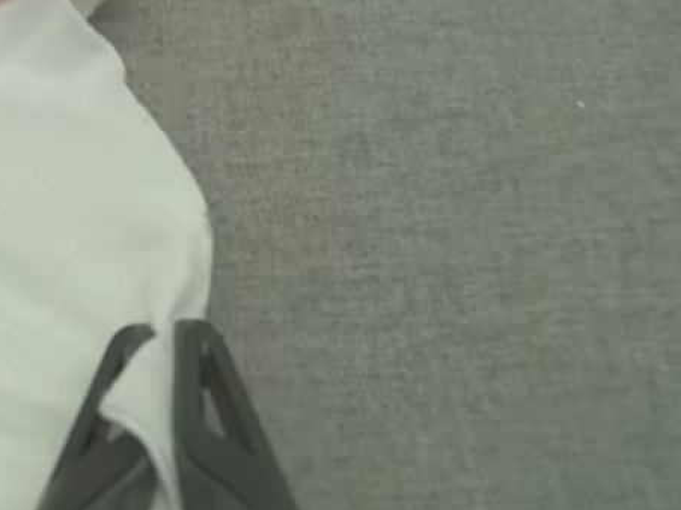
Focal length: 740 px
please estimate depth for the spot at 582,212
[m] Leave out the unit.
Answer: 0.145
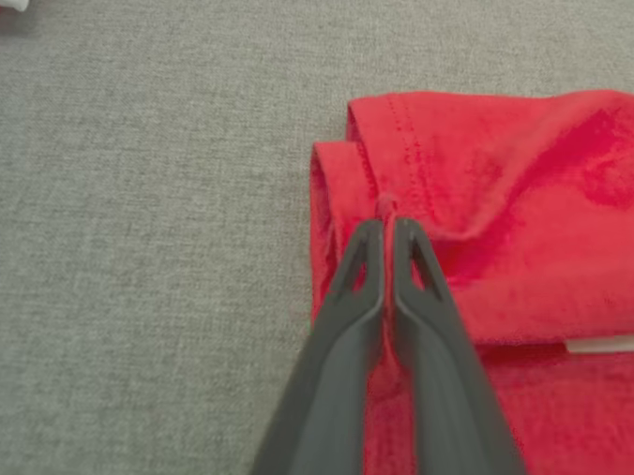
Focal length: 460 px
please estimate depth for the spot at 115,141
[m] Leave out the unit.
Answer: 0.149
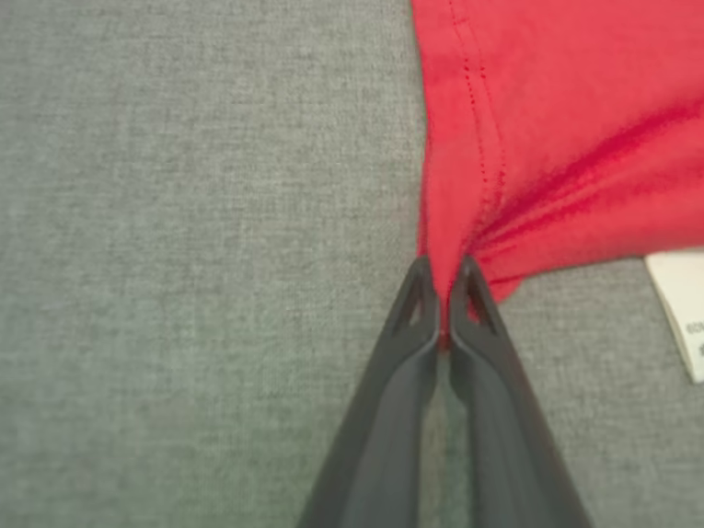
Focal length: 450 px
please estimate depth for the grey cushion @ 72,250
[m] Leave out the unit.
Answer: 0.104
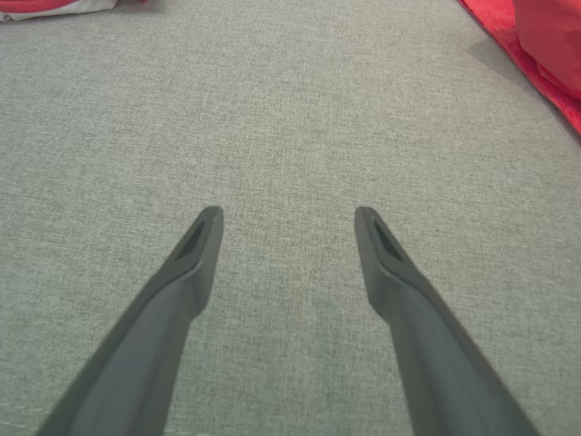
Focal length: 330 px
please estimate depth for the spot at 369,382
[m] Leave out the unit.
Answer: 0.123
